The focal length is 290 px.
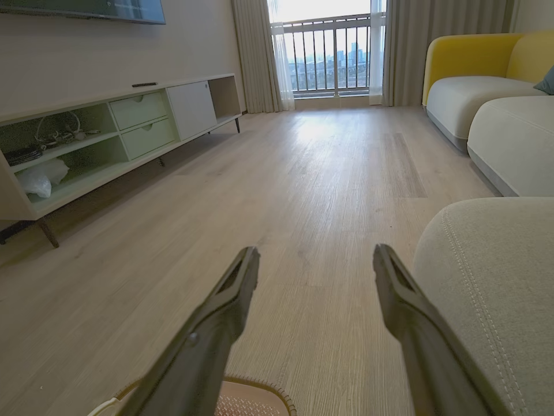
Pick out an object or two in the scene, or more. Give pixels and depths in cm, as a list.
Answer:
- low cabinet [89,133]: 145.9 cm

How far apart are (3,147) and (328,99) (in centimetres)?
302.5

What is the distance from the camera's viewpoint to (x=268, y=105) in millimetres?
3594

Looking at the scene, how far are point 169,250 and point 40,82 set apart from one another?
107.8 cm

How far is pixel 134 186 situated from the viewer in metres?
1.776

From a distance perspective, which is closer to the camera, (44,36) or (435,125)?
(44,36)

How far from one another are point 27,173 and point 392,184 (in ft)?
4.962

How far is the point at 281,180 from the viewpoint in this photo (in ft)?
5.121

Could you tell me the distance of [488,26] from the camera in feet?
8.777

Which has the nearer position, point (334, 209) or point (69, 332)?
point (69, 332)

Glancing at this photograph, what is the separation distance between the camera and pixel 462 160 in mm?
1493

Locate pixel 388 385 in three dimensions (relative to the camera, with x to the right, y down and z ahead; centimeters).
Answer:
(22.0, 35.1, 54.0)

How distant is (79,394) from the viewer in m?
0.651

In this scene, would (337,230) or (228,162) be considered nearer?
(337,230)

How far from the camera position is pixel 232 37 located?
3.279 m

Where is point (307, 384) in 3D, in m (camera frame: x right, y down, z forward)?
(0.062, 0.357, 0.573)

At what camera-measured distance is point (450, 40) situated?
219.1cm

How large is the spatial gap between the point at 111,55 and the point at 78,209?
935mm
